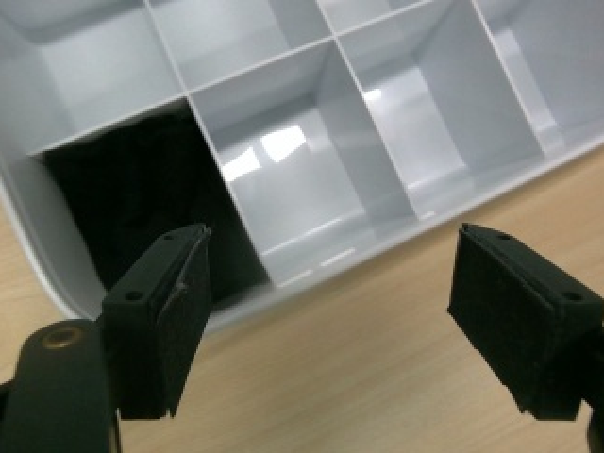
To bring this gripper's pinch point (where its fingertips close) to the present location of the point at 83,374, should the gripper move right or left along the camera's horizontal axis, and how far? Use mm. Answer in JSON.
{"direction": "left", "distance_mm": 38}

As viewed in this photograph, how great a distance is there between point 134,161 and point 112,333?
0.374 feet

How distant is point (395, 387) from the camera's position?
0.21 meters

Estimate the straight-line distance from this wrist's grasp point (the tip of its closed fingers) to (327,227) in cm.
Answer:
9.4

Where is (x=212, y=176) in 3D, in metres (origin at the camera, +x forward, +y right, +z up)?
(0.177, -0.039, 0.022)

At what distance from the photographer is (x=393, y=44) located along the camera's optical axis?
196 millimetres

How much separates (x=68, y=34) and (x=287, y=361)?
0.19 m

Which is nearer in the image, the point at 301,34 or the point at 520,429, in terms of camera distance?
the point at 301,34

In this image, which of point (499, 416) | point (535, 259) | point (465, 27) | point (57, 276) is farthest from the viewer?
point (499, 416)

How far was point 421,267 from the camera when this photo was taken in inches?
8.57

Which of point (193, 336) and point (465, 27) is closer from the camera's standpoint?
point (193, 336)

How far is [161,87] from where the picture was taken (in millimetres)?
198

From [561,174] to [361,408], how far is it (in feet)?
0.56

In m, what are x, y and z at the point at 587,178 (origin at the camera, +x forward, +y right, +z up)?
(0.239, 0.164, 0.028)

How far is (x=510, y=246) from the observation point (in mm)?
87

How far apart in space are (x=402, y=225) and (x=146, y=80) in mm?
142

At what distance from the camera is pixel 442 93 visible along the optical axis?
21.3 centimetres

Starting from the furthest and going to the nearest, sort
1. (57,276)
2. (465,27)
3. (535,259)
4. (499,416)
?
(499,416)
(465,27)
(57,276)
(535,259)

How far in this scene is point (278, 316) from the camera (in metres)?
0.20

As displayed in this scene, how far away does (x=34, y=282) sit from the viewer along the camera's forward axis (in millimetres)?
185

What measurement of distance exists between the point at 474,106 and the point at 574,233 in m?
0.10

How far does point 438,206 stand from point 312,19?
0.09m

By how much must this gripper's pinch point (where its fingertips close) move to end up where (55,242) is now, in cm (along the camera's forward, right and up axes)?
(1.7, -8.8, 0.1)

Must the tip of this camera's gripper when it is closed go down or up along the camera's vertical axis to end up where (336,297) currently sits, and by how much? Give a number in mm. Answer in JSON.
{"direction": "down", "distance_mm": 30}

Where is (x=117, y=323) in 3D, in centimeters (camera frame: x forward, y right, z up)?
(6.6, -3.0, -1.6)

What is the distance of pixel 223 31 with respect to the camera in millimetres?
206

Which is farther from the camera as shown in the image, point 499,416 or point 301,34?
point 499,416
